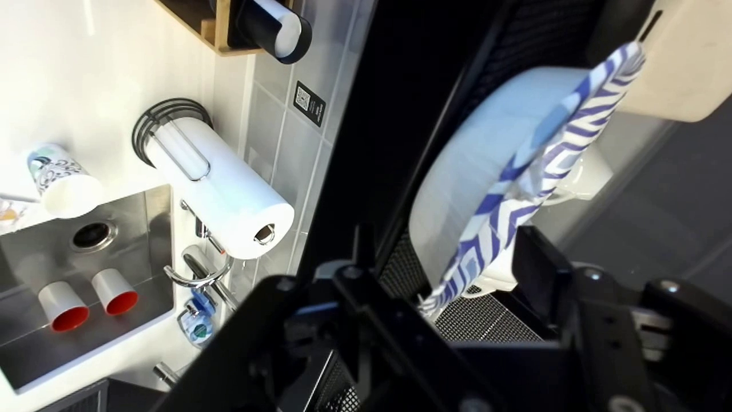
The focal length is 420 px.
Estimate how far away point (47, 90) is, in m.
0.668
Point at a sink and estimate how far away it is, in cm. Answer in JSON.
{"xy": [135, 229], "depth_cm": 124.0}
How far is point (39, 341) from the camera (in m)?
1.170
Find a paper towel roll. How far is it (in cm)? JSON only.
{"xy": [223, 182], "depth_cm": 74.3}
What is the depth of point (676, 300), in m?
0.109
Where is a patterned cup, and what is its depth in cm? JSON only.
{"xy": [62, 182], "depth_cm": 66.2}
